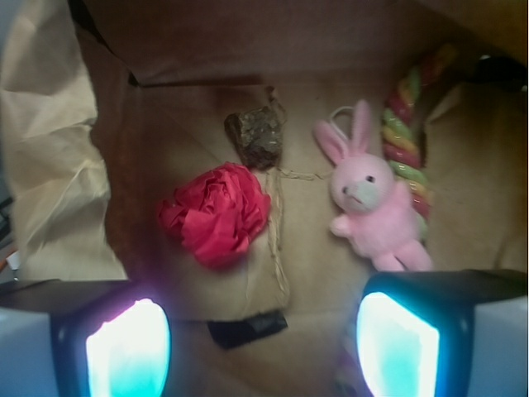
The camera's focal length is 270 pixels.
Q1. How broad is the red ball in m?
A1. 0.055

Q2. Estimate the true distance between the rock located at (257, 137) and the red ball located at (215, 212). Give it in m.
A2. 0.049

